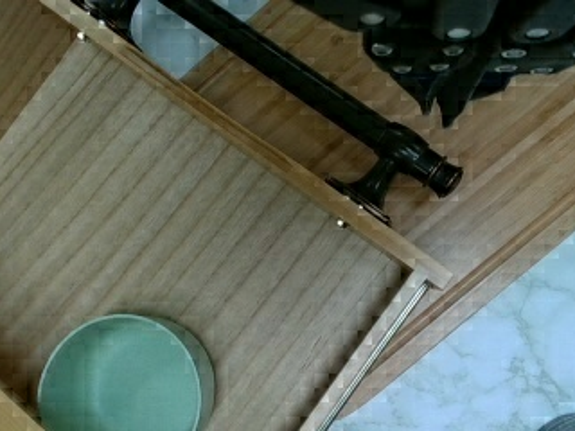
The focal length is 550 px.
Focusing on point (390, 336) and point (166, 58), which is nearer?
point (390, 336)

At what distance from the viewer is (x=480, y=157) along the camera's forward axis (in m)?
0.413

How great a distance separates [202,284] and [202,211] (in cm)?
5.7

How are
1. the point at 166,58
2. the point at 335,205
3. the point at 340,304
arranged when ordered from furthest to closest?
the point at 166,58 > the point at 340,304 > the point at 335,205

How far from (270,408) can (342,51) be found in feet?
0.924

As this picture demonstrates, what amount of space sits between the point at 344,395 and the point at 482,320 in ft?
0.447

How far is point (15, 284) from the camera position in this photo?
46.1 centimetres

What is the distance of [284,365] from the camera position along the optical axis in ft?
1.349

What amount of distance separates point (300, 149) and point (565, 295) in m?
0.230

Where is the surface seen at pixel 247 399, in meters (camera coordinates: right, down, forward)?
(-0.029, 0.136, 0.414)

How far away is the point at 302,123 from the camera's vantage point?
0.443 meters

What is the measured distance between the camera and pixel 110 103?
1.505 feet

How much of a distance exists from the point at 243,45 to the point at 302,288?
17.9 cm

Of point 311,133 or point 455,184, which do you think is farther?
point 311,133

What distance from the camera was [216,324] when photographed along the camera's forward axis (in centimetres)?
42.5

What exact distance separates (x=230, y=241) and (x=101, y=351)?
0.123 meters

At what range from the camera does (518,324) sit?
40.6 cm

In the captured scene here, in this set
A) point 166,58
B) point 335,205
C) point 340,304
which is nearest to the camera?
point 335,205

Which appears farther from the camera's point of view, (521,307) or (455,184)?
(521,307)

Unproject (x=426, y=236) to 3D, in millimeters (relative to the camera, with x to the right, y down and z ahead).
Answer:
(106, 16, 414)

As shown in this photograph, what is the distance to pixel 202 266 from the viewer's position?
43.3cm

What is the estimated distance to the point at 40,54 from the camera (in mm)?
454

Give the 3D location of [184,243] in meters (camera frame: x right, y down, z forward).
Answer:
(-0.080, 0.022, 0.437)
